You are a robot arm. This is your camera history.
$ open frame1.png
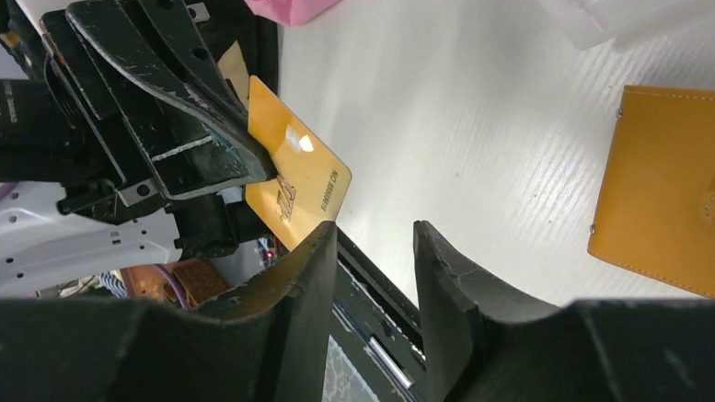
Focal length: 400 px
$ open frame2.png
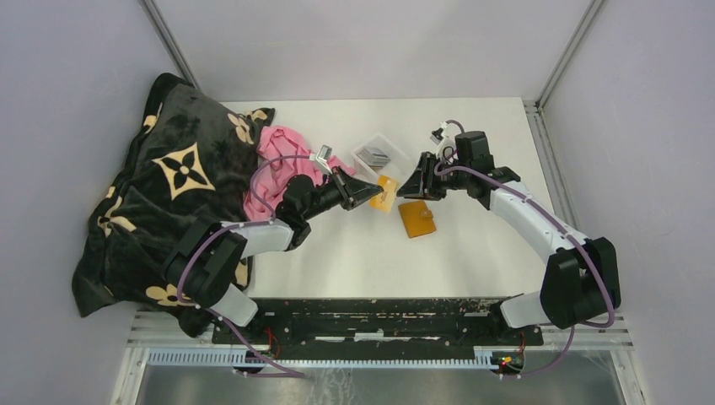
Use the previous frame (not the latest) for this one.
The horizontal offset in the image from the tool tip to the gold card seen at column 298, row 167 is 0.029 m left.
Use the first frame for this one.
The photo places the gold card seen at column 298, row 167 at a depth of 0.153 m.
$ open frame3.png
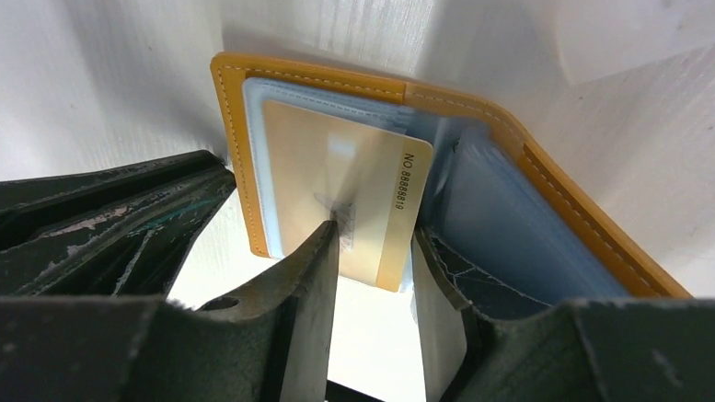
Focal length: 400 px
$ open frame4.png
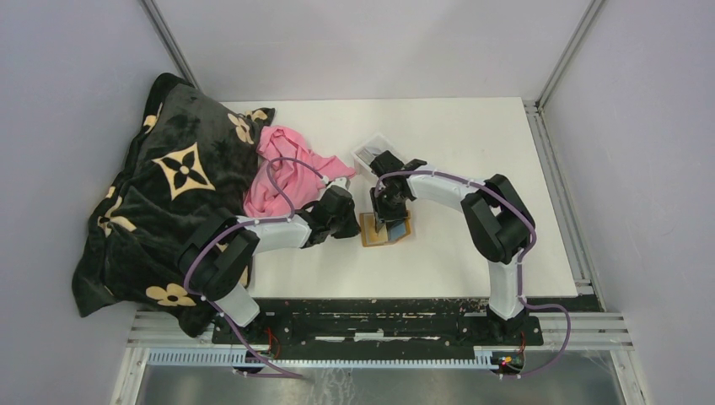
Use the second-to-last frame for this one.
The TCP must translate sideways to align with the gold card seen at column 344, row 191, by 0.010 m left.
